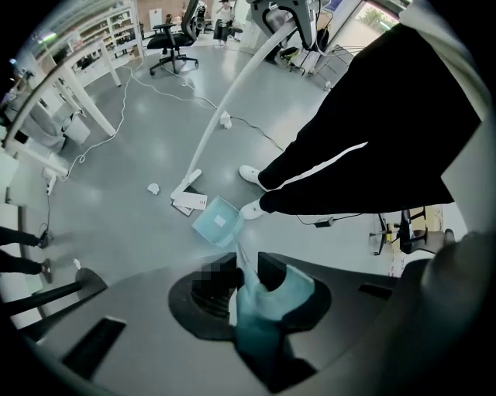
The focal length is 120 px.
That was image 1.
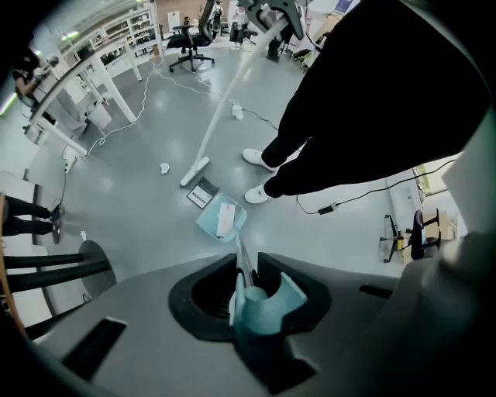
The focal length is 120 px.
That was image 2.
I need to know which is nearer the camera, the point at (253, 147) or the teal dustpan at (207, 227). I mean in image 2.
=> the teal dustpan at (207, 227)
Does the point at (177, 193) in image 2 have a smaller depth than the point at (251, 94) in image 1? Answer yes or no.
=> yes
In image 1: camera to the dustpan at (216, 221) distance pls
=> 71.9 cm
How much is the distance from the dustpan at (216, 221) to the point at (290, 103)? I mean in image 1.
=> 155.3 cm
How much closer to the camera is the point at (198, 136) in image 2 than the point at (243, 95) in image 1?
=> 18.9 cm
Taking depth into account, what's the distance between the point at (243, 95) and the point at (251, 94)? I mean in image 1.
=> 10.1 cm
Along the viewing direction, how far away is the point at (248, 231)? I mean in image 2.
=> 74.1 cm
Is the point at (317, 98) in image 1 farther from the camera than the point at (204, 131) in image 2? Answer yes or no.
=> yes
